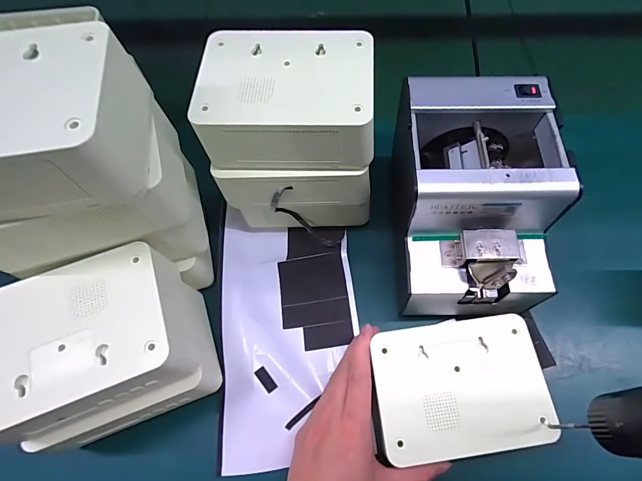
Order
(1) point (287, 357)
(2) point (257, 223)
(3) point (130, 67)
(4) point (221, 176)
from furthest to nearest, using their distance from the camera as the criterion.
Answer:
(2) point (257, 223) → (1) point (287, 357) → (4) point (221, 176) → (3) point (130, 67)

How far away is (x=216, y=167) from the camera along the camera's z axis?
0.331m

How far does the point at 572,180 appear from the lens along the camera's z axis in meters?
0.259

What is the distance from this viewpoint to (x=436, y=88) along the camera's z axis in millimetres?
311

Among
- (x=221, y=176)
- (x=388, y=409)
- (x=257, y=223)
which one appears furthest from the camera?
(x=257, y=223)

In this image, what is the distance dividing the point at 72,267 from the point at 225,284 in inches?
4.99

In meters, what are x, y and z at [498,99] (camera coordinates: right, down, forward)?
(0.151, -0.120, 0.298)

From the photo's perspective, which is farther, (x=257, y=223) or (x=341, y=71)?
(x=257, y=223)

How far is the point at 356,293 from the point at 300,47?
0.237m

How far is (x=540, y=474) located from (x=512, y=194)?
0.225 metres

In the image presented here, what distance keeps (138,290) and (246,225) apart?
0.511ft

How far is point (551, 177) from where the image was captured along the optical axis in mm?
262

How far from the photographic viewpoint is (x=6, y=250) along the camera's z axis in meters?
0.286

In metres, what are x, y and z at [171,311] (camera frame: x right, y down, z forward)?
(-0.112, 0.054, 0.296)

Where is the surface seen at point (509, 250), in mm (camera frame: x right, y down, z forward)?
(154, 8, 286)

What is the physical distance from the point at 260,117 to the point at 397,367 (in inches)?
8.96

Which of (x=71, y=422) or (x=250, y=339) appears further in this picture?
(x=250, y=339)

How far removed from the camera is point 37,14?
0.390 metres

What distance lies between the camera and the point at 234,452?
33.3 centimetres

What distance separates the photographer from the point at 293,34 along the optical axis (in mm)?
312

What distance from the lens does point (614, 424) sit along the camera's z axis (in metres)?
0.185

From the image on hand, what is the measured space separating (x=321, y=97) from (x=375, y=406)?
249mm

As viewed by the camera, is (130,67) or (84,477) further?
(84,477)
